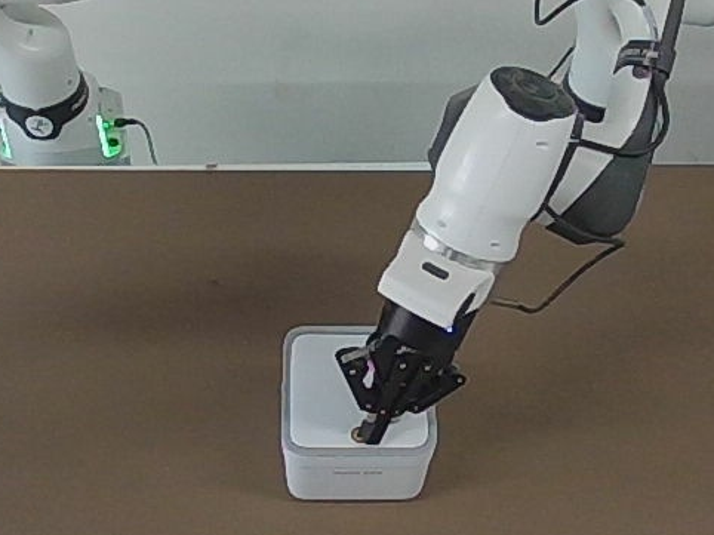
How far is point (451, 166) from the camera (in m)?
0.693
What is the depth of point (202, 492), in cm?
95.6
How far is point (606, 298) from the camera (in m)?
1.121
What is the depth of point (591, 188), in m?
0.745
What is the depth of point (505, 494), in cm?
96.3
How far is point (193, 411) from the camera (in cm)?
101.6
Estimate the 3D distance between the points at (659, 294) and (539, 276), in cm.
14.6
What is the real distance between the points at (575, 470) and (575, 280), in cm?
26.8
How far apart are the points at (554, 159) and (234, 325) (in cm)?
51.2
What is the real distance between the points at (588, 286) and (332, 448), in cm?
45.7
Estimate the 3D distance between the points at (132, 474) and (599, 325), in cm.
57.5
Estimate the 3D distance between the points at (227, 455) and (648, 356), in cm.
50.4
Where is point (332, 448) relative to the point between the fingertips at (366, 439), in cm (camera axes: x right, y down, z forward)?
-3.2, 0.8, 0.0
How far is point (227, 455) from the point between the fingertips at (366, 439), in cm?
19.4
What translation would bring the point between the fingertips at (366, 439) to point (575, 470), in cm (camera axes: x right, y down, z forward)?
23.0, 4.7, 12.4
